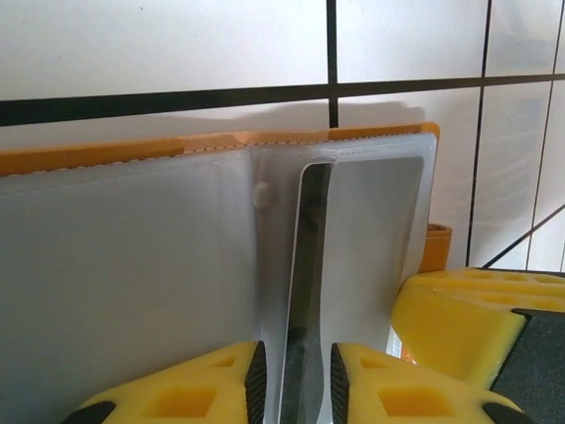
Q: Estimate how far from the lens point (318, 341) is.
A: Approximately 10.8 cm.
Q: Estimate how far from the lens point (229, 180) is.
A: Approximately 8.3 cm.
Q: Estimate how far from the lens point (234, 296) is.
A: Approximately 8.8 cm.
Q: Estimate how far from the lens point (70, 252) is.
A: Approximately 6.5 cm.
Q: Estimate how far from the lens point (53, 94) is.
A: Approximately 6.8 cm.
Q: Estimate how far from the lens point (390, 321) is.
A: Approximately 13.2 cm.
